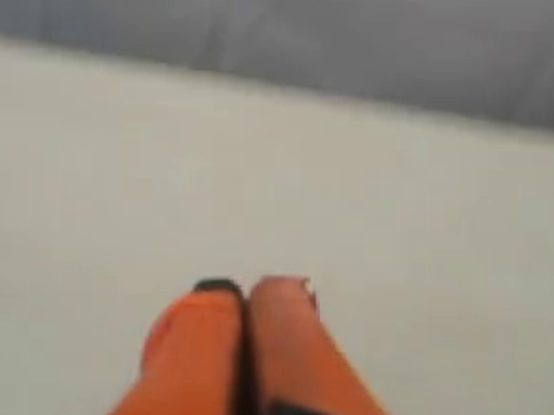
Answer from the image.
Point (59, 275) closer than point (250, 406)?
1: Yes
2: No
2: No
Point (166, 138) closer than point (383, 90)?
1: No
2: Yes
2: Yes
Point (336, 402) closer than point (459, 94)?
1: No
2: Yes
2: Yes
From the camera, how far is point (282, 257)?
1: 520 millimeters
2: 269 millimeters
1: 520 millimeters
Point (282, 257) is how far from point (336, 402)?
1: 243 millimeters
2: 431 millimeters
2: 431 millimeters
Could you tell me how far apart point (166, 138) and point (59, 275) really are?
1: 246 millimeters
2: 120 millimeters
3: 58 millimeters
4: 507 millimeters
2: 120 millimeters
